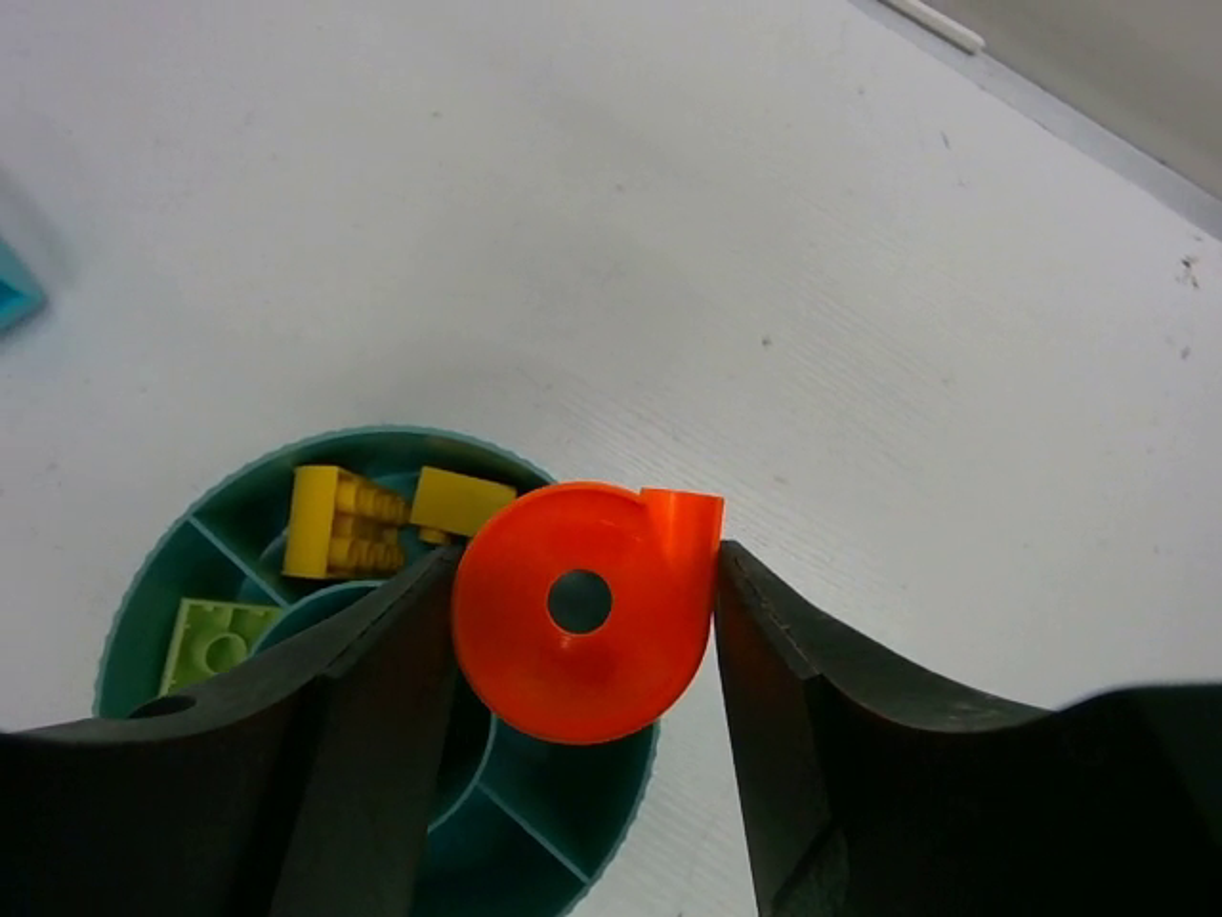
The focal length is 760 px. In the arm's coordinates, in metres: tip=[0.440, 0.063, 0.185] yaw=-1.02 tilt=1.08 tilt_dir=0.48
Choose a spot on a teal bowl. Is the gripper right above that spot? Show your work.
Teal bowl: pixel (531, 816)
Where the gripper would land: (588, 561)
Gap right in the image ≈ -0.010 m
Gap up in the image ≈ -0.063 m
Image right, in the arm's axes = (cos(yaw), sin(yaw)) = (cos(-1.02), sin(-1.02)) = (0.523, -0.852)
Image up, in the arm's axes = (-sin(yaw), cos(yaw)) = (0.852, 0.523)
Move = gap right * image right + gap up * image up = -0.010 * (0.523, -0.852) + (-0.063) * (0.852, 0.523) = (-0.059, -0.024) m
Goal = tip + move = (0.440, 0.063) + (-0.059, -0.024) = (0.381, 0.039) m
Length of the move = sqrt((-0.059)^2 + (-0.024)^2) = 0.064 m
Lined up (within 0.02 m)? 0.064 >= 0.02, so no
